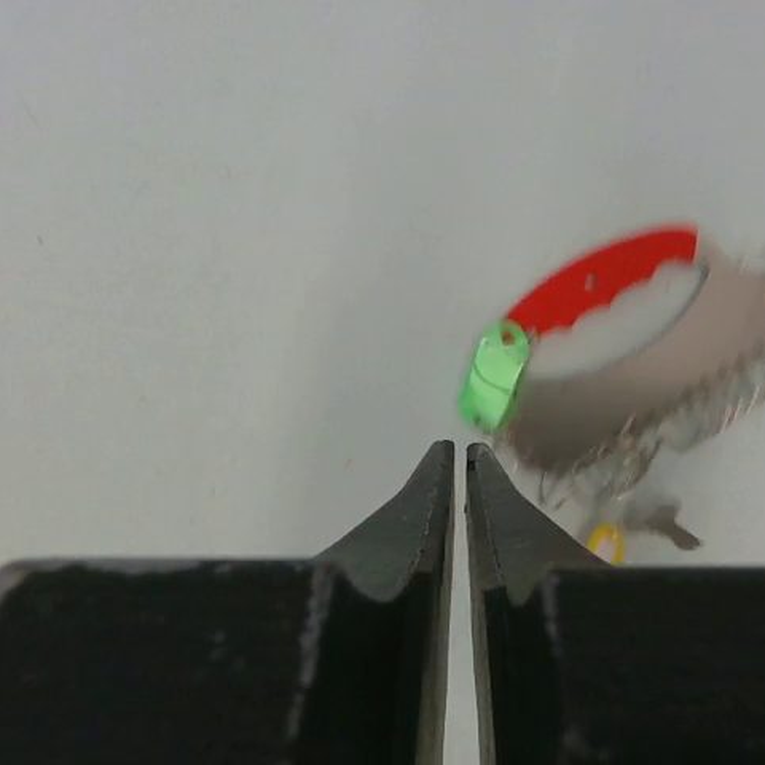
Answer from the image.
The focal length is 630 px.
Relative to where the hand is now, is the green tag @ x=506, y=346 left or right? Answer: Right for the green tag @ x=506, y=346.
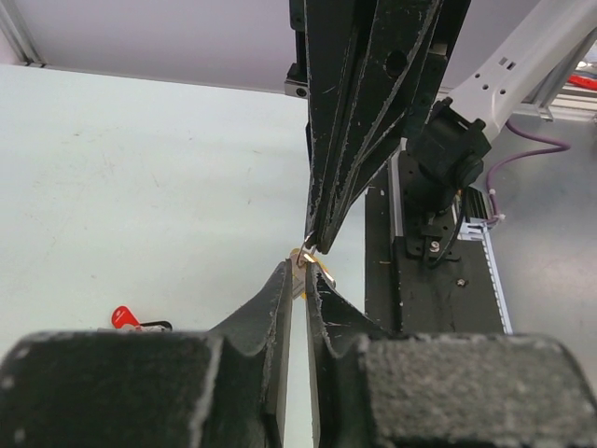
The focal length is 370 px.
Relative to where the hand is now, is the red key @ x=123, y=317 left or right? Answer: Left for the red key @ x=123, y=317.
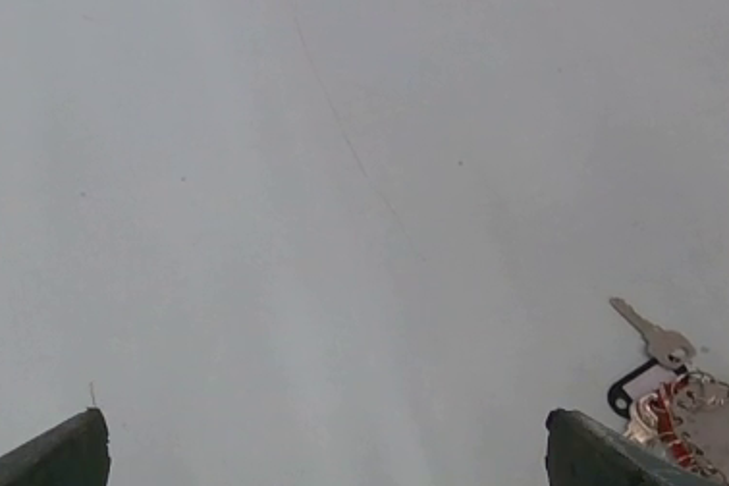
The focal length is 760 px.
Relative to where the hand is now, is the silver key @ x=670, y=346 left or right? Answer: Right for the silver key @ x=670, y=346.
